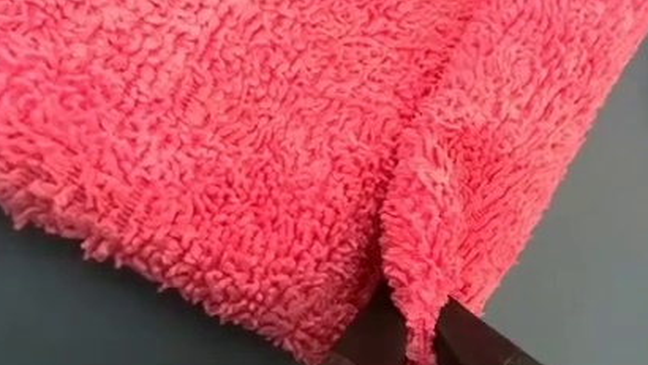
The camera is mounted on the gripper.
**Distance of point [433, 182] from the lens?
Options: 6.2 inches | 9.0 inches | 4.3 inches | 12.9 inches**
4.3 inches

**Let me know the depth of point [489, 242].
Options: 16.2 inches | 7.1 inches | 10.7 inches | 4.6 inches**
4.6 inches

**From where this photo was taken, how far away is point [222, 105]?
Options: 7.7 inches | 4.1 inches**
4.1 inches

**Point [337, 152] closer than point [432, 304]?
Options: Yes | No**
No

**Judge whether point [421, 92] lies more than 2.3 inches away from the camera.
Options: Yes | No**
Yes

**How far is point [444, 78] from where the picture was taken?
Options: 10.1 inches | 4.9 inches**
4.9 inches

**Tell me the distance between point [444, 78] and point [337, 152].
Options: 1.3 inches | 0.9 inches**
1.3 inches

